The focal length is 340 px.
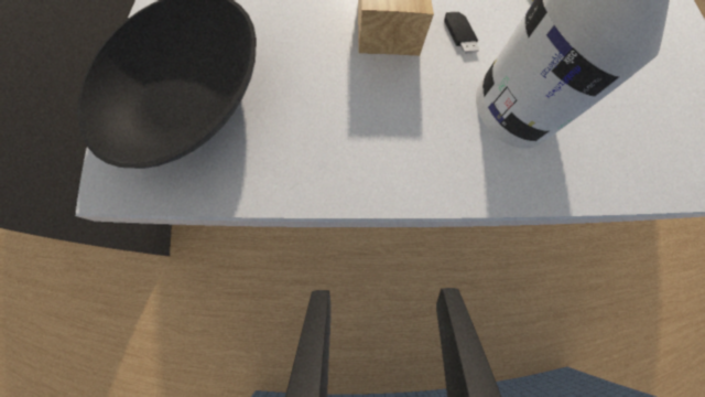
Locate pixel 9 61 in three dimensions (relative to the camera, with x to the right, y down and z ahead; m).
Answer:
(-0.482, -0.193, 0.266)

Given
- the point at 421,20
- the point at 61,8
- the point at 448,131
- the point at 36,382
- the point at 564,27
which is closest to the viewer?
the point at 564,27

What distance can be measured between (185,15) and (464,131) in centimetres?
23.3

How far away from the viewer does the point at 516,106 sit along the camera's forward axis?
18.8cm

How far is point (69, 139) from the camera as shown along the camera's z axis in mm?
430

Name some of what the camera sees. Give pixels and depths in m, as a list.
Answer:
- plug [462, 32]: 0.239 m
- block [393, 25]: 0.207 m
- bowl [166, 82]: 0.227 m
- bottle [565, 64]: 0.135 m

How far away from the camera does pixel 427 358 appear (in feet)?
2.557

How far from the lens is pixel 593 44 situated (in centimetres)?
11.3

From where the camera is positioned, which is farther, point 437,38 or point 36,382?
point 36,382

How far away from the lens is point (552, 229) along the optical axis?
0.859 meters

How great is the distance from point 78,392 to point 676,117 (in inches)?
59.54

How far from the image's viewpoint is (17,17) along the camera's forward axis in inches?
10.11

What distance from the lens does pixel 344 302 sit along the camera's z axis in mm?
807

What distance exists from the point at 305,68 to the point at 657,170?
33.4cm

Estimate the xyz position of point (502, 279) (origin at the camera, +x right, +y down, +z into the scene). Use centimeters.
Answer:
(40.4, 21.8, 82.7)

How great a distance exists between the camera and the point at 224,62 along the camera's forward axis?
22.8 cm

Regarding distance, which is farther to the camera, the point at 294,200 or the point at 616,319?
the point at 616,319

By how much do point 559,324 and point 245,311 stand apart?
874 millimetres
